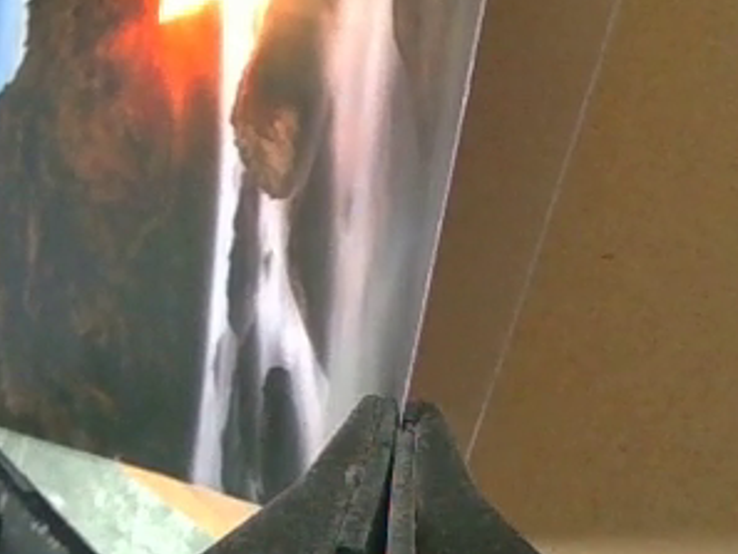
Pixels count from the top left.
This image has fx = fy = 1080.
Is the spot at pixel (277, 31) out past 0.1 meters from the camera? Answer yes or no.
Yes

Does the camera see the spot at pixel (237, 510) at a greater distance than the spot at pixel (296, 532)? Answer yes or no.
Yes

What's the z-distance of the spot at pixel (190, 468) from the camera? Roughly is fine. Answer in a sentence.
The image puts the spot at pixel (190, 468) at a depth of 0.32 meters.

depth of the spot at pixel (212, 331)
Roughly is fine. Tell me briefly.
The depth of the spot at pixel (212, 331) is 0.31 meters.

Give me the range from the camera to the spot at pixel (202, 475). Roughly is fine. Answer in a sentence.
The z-distance from the camera to the spot at pixel (202, 475) is 0.31 meters.

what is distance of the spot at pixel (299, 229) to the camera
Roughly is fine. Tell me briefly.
The spot at pixel (299, 229) sits 0.28 meters from the camera.

